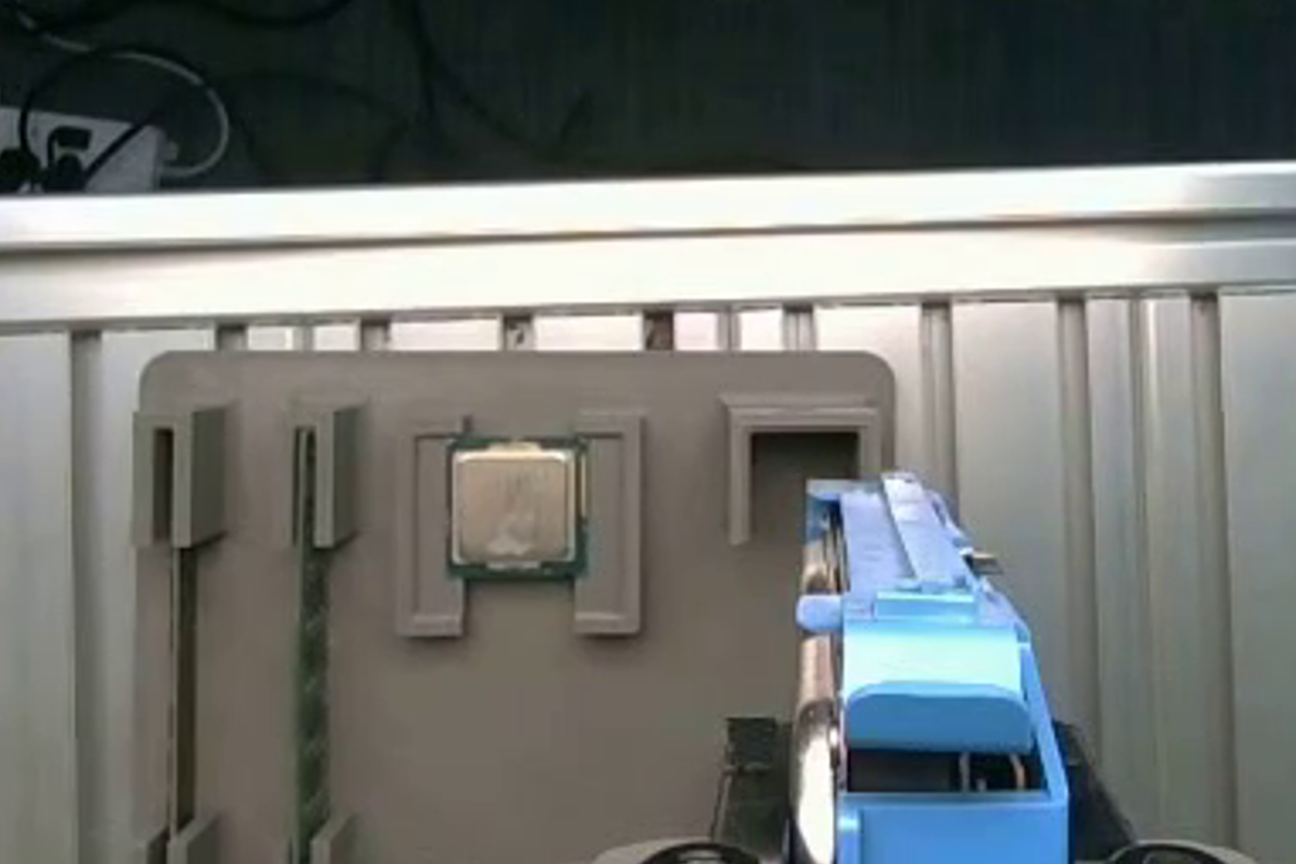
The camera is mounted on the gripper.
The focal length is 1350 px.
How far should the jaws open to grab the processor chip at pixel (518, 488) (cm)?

About 3.3 cm.

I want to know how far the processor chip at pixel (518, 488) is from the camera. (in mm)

About 358 mm.

